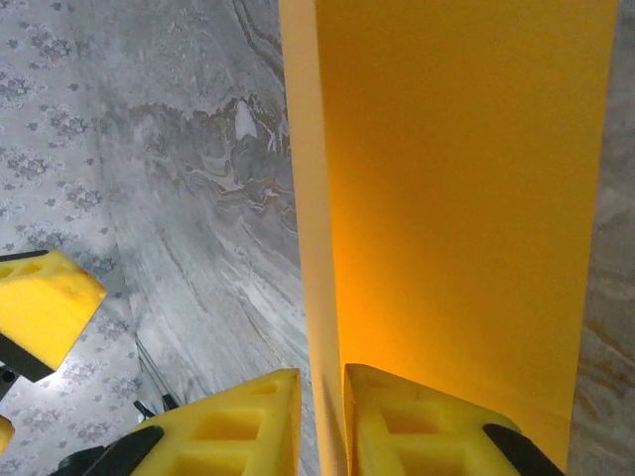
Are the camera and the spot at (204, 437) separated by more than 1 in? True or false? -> true
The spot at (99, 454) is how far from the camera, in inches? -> 16
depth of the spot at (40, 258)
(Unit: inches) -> 7
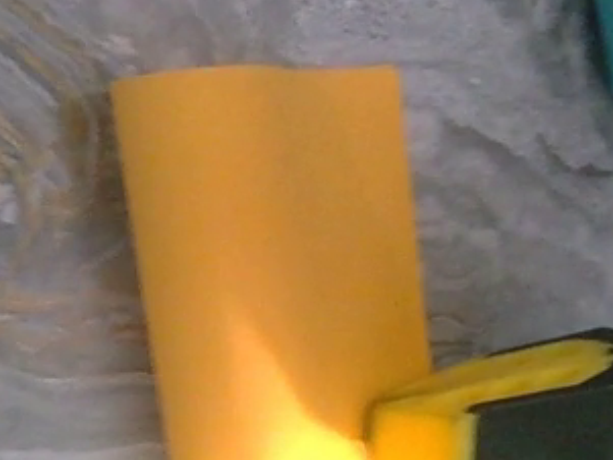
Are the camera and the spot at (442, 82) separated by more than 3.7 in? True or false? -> true
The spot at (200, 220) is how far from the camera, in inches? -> 7
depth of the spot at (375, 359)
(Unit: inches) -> 8
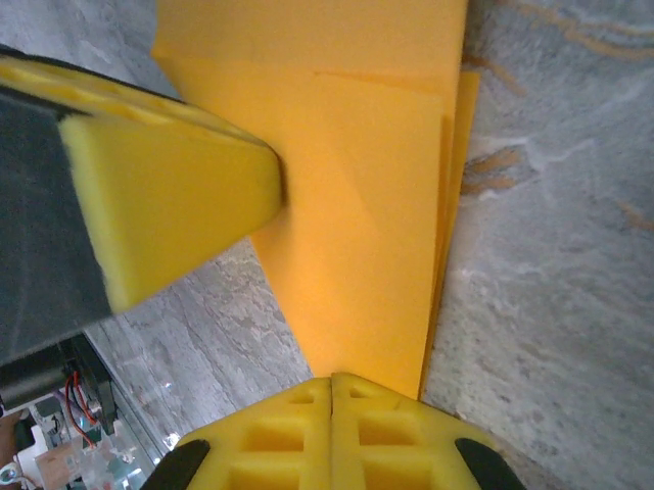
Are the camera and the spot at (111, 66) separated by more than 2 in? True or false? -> true
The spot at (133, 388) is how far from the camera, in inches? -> 10
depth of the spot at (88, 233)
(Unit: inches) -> 3
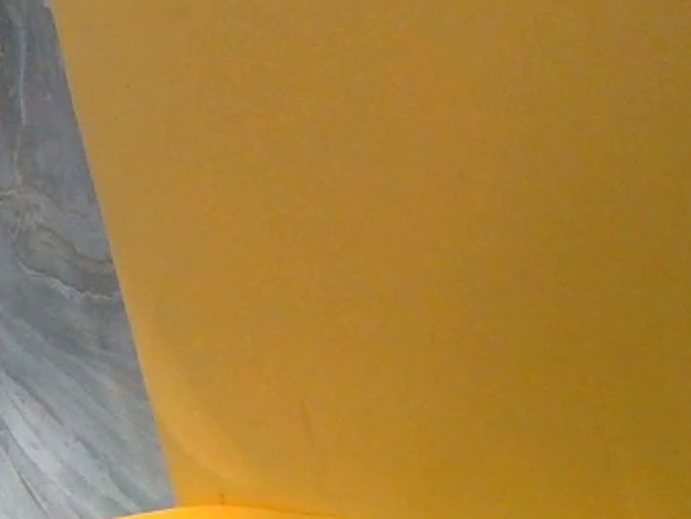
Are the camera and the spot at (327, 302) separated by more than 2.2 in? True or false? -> true
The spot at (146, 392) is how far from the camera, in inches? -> 5
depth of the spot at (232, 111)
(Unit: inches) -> 4
